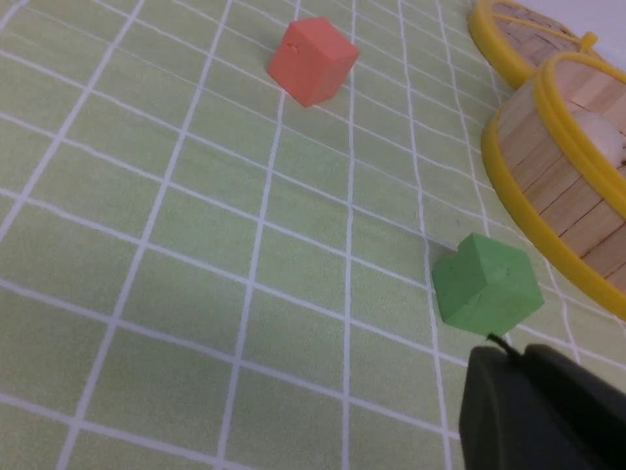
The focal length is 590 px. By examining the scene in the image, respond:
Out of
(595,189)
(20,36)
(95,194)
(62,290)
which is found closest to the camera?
(62,290)

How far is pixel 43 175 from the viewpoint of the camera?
231 millimetres

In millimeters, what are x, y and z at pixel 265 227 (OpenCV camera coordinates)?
(-22, -4, 275)

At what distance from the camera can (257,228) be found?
27.2 centimetres

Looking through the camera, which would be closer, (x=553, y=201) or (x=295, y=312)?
(x=295, y=312)

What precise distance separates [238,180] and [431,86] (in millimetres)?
241

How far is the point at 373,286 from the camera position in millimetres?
286

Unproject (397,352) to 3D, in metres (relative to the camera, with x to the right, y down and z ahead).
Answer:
(0.038, 0.053, 0.266)

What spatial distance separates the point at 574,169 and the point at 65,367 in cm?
30.8

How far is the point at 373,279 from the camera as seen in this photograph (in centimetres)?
29.0

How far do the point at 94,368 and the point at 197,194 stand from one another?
0.331ft

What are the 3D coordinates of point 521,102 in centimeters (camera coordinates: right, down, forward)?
(14.5, -9.2, 42.2)

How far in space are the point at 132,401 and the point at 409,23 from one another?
1.467ft

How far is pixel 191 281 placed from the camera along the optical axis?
0.234 m

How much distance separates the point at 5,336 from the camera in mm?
183

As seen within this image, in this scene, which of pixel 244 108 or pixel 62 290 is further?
pixel 244 108

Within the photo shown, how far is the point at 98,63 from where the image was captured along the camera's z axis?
29.2 centimetres

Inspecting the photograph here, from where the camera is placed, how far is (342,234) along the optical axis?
0.300 meters

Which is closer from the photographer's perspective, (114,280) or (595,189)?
(114,280)

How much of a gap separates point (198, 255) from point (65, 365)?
0.074m

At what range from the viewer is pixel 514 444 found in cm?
8.5

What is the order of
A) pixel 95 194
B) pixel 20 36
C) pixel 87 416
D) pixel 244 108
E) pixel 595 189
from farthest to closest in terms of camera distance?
pixel 595 189 → pixel 244 108 → pixel 20 36 → pixel 95 194 → pixel 87 416

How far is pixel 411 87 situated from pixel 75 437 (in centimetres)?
35.9
